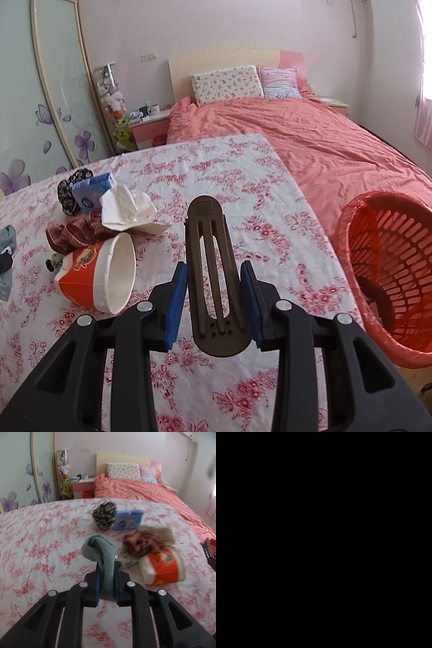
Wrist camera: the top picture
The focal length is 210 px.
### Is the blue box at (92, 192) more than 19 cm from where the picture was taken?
yes

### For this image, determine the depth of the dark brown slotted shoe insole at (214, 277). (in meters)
The depth is 0.113 m.

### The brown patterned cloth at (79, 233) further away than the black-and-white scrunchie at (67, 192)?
no

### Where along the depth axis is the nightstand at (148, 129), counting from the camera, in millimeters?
Around 1770 mm.

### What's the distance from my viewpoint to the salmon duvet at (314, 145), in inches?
37.0 in, roughly.

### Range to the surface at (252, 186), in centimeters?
The depth is 28.7 cm.

